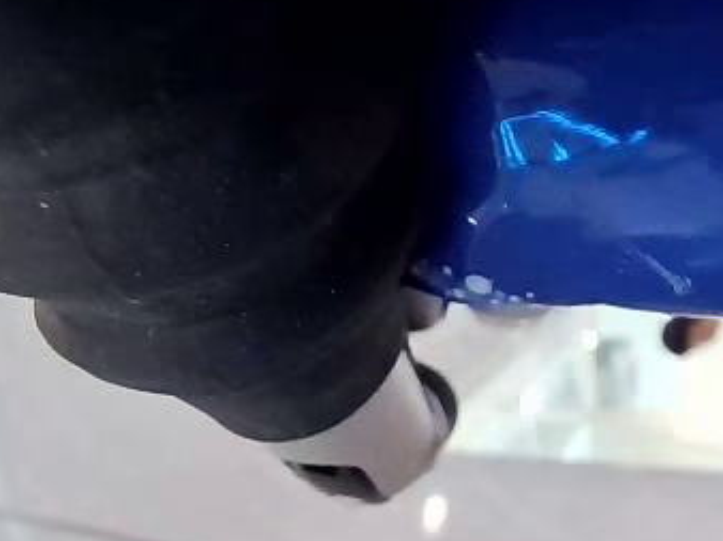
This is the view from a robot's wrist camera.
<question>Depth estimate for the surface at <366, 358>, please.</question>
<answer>9.0 cm</answer>
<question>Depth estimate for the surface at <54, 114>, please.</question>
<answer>5.6 cm</answer>
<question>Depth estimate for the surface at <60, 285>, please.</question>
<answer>7.5 cm</answer>
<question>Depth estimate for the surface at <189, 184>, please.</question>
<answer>6.5 cm</answer>
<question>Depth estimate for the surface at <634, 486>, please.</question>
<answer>54.8 cm</answer>
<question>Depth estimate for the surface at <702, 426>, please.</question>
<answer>49.4 cm</answer>
